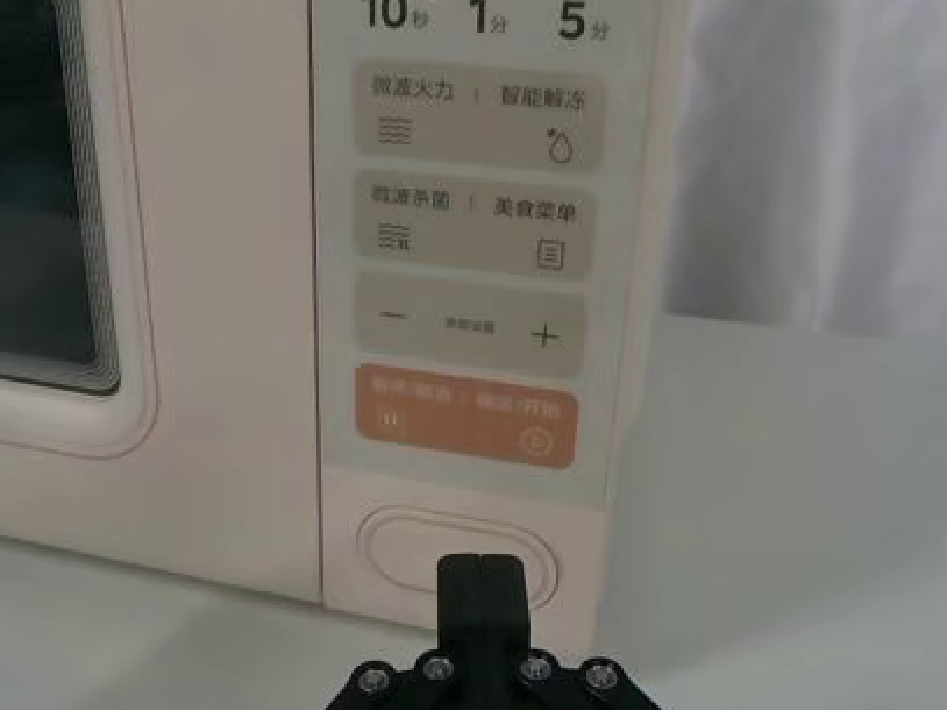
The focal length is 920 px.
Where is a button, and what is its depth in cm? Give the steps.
Pixel: (413, 315)
Edges: (356, 312), (582, 338)
Size in pixels = sqrt((582 - 356)**2 + (338 - 312)**2) = 227 px
Actual size ~ 5.7 cm
Depth = focal length * actual size / size in pixels = 920 * 5.7 / 227 = 23.1 cm
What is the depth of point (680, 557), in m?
0.32
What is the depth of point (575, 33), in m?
0.20
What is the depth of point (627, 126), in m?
0.20
